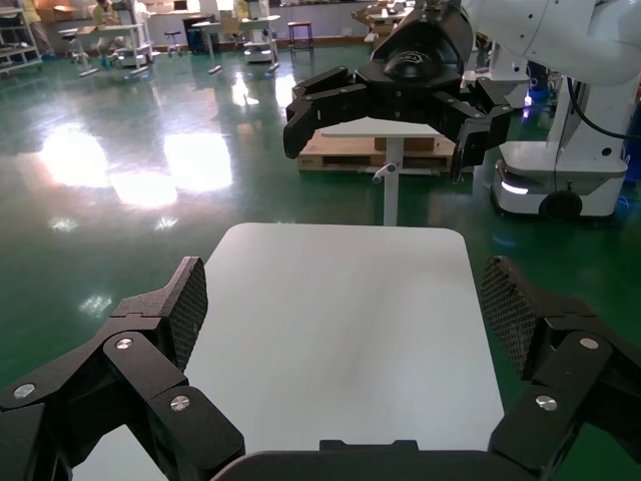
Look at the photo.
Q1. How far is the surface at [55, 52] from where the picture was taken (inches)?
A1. About 216.3 inches

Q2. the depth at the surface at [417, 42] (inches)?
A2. About 15.1 inches

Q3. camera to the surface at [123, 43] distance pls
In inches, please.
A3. About 208.7 inches

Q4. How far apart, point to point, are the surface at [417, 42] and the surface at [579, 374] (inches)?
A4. About 14.0 inches

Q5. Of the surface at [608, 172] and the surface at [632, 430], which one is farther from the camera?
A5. The surface at [608, 172]

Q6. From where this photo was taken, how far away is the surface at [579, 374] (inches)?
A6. About 3.7 inches

